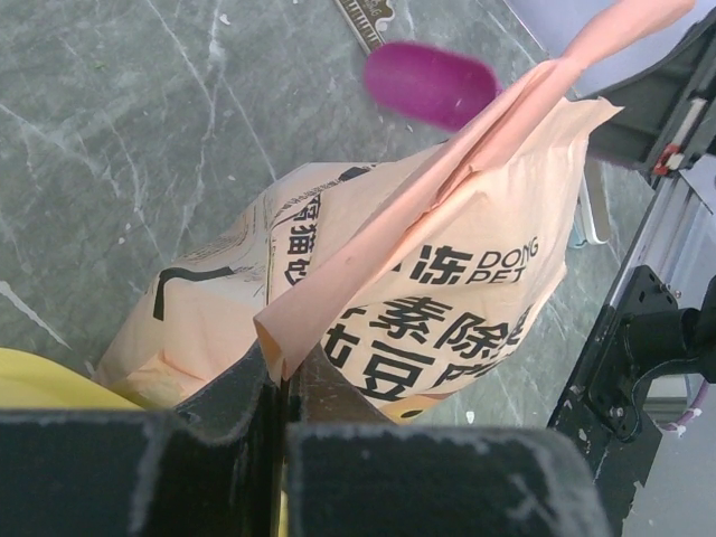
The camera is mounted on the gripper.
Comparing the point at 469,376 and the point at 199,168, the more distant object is the point at 199,168.
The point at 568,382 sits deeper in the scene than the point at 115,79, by 15.8 centimetres.
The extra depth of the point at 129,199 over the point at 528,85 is 18.8 centimetres.
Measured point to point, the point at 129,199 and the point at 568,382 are 42.8 centimetres apart.
